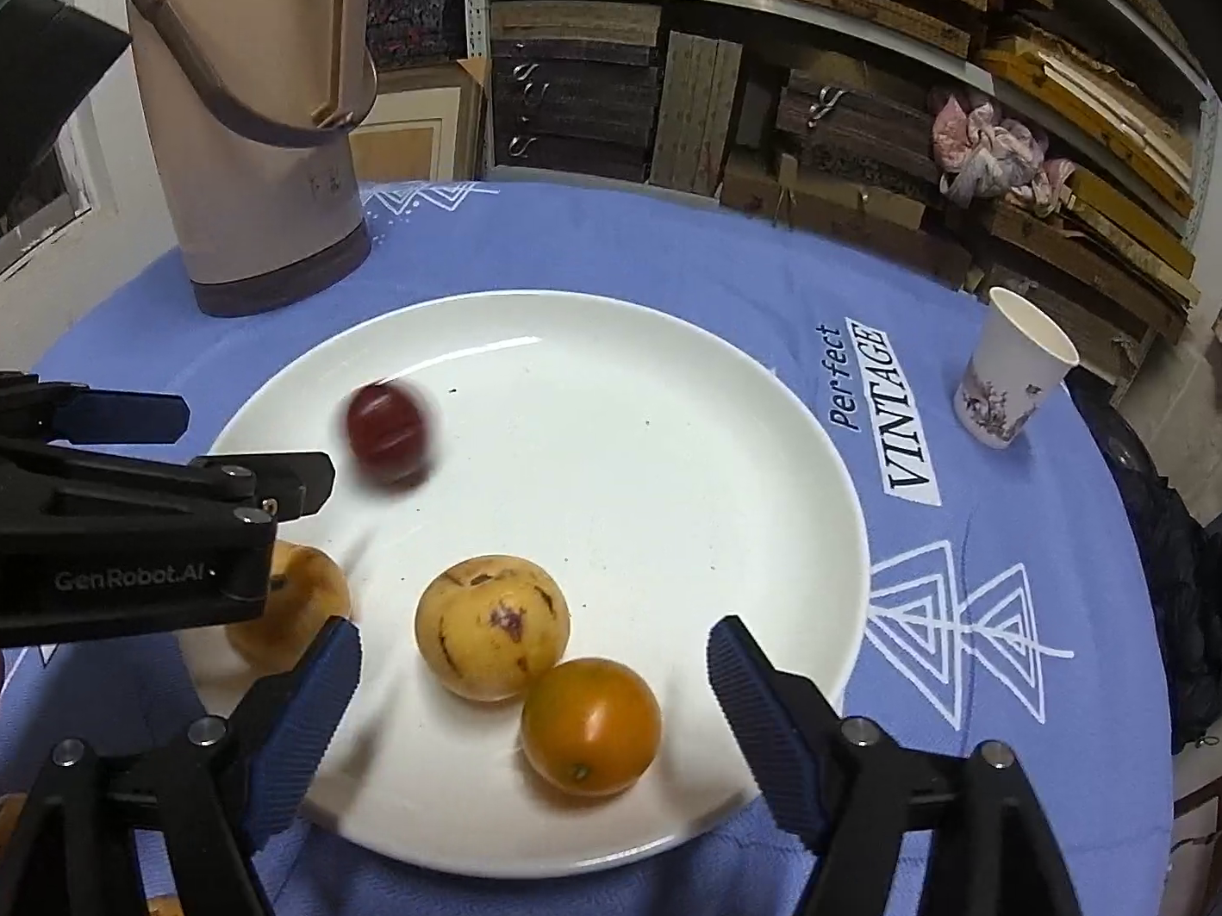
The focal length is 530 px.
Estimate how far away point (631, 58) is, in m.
0.861
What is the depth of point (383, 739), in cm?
14.8
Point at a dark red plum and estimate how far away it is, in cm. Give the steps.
Position in the image: (393, 433)
Edges: (346, 438), (430, 433)
Span in the image = √((430 − 346)² + (438 − 433)²) = 84 px
True span ≈ 3.4 cm
Depth = focal length × true span / span in the image = 530 × 3.4 / 84 = 21.5 cm
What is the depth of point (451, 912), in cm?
11.9
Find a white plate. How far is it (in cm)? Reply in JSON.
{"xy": [670, 401], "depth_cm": 24.6}
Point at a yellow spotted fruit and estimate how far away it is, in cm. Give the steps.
Position in the image: (491, 626)
Edges: (438, 679), (545, 570)
Span in the image = √((545 − 438)² + (679 − 570)²) = 153 px
True span ≈ 4.3 cm
Depth = focal length × true span / span in the image = 530 × 4.3 / 153 = 14.9 cm
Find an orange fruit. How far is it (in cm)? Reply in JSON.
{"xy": [591, 727], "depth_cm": 11.5}
